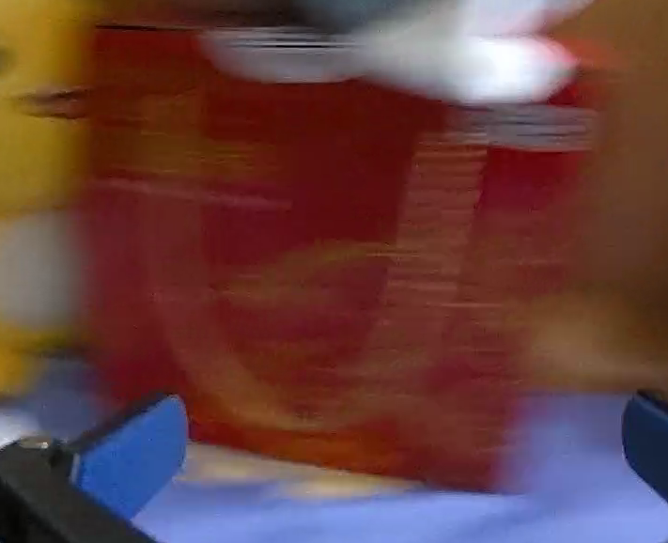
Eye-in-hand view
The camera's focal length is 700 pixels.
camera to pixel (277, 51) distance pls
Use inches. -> 10.1 in.
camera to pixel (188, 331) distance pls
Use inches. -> 12.5 in.
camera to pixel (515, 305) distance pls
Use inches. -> 11.1 in.
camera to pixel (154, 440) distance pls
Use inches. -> 4.8 in.
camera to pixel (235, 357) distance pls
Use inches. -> 12.5 in.
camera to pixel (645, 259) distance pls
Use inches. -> 15.5 in.
